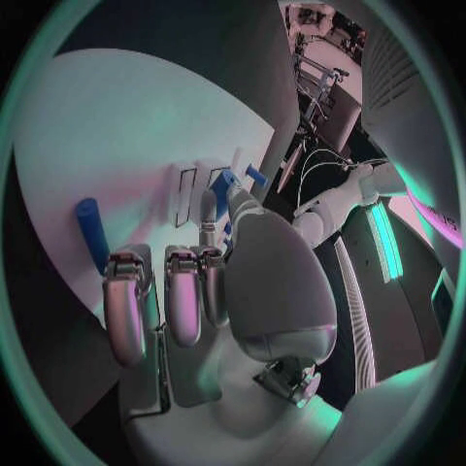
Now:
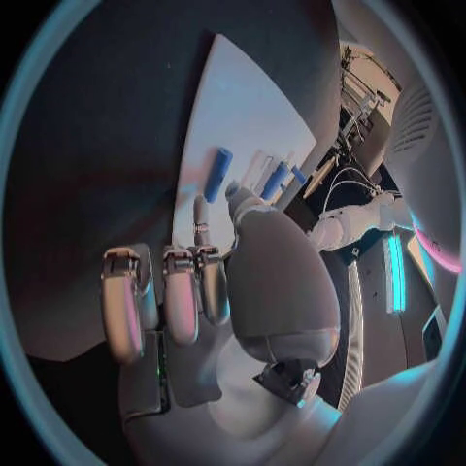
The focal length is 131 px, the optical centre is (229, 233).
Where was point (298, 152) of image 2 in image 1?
[250, 149]
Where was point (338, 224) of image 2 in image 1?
[317, 217]
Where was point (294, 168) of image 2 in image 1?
[250, 170]
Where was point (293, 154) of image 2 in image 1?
[243, 154]
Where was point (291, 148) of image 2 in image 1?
[236, 146]
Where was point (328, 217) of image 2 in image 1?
[305, 212]
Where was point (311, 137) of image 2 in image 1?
[264, 125]
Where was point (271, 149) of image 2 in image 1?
[194, 159]
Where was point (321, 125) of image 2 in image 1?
[276, 108]
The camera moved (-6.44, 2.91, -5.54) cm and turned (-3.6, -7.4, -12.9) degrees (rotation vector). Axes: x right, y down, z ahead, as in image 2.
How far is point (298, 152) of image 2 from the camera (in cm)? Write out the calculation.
Match in image 1: (250, 149)
Lens distortion: too large to triangulate
Estimated depth ≈ 24.7 cm
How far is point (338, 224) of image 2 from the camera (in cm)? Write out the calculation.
Match in image 1: (317, 217)
Lens distortion: too large to triangulate
Estimated depth ≈ 33.7 cm
